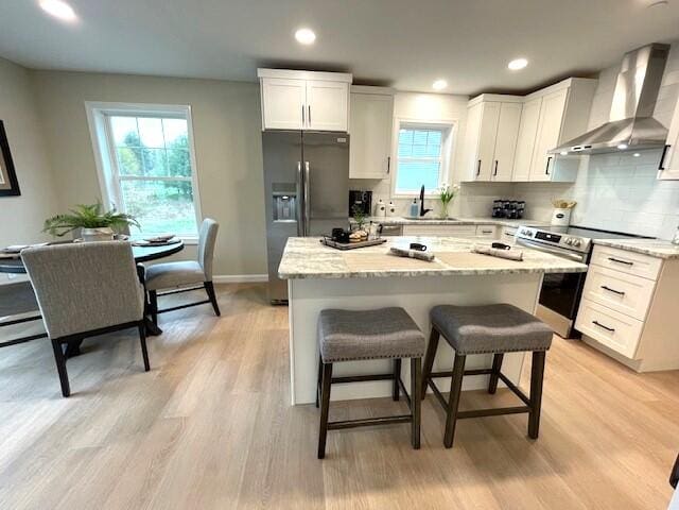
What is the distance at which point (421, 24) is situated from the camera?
207 centimetres

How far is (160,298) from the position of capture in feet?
10.7

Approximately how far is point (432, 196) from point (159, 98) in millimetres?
3537

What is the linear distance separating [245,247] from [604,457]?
3.66 meters

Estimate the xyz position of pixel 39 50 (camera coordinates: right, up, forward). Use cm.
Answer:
(-273, 186, 255)

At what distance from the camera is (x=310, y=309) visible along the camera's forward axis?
1542mm

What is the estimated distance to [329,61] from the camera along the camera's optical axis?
2668mm

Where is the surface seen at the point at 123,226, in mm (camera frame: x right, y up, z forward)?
(-1877, 244, 2430)

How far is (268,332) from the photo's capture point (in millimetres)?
2566

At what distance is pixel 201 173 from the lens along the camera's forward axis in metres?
3.45

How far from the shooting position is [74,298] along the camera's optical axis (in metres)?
1.65

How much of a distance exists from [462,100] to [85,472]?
4689 millimetres

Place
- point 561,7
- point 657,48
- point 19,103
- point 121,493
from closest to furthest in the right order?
1. point 121,493
2. point 561,7
3. point 657,48
4. point 19,103

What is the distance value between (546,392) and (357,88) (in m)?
3.29

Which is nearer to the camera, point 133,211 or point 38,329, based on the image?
point 38,329

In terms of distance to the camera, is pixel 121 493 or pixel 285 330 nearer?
pixel 121 493

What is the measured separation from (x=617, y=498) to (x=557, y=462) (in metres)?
0.21

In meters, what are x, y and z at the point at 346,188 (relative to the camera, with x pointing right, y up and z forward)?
(0.07, 0.70, 2.95)

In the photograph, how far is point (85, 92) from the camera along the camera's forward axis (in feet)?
10.2

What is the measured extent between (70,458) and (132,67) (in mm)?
3432

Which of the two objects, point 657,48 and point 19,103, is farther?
point 19,103

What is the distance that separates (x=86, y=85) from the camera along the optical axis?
3082 millimetres

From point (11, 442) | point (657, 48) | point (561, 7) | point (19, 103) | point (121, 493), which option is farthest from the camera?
point (19, 103)
